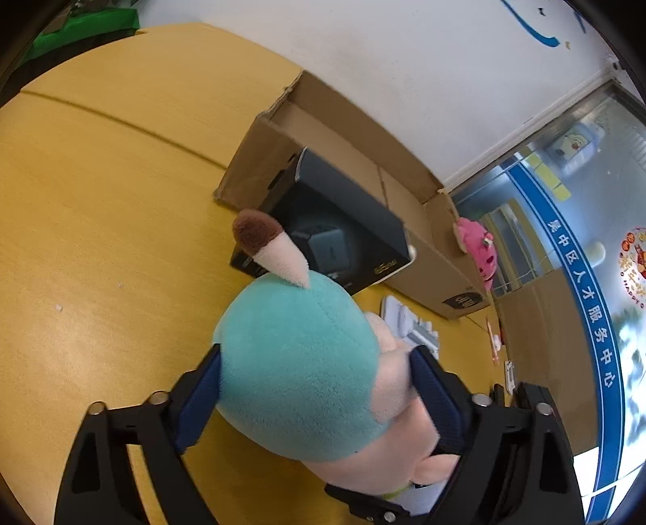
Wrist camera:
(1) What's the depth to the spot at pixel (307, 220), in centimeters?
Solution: Its depth is about 16.7 cm.
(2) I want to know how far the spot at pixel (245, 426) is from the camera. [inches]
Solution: Roughly 4.0 in from the viewpoint.
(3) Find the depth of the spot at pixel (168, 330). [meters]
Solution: Estimated at 0.160 m.
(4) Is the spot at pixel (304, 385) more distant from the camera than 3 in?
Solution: Yes
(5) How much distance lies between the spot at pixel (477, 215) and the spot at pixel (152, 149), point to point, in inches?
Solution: Straight line: 56.7 in.
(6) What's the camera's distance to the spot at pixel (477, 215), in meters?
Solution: Roughly 1.169 m.
